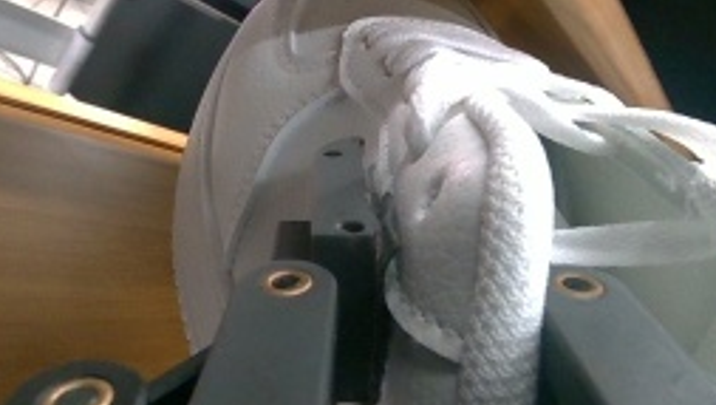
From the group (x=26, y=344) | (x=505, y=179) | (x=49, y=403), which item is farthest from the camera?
(x=26, y=344)

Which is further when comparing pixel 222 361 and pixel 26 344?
pixel 26 344

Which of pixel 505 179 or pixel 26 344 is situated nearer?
pixel 505 179

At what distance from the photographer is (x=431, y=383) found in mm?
78

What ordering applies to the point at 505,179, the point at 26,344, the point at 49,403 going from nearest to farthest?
the point at 49,403
the point at 505,179
the point at 26,344

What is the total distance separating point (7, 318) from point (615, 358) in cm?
19.6

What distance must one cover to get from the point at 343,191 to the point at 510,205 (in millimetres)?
28

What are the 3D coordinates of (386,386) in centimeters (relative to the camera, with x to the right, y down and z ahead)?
(0.4, 2.5, 8.5)

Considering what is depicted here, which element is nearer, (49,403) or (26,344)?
(49,403)

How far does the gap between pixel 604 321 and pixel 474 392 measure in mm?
17

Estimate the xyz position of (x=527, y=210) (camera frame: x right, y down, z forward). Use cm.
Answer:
(2.1, 0.1, 7.8)

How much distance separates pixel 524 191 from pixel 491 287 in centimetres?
1.4

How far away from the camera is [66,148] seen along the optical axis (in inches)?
12.07

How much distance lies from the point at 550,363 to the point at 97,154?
30.6cm

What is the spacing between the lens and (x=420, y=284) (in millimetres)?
82

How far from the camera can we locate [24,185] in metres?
0.260

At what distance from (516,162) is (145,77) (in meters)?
2.070

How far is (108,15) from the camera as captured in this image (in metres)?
1.899

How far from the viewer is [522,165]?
0.082m

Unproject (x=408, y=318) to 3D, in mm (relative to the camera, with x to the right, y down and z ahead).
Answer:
(7, 15, 81)

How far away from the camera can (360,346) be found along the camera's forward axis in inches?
3.21

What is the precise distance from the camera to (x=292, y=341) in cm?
6.5

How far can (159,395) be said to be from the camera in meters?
0.066
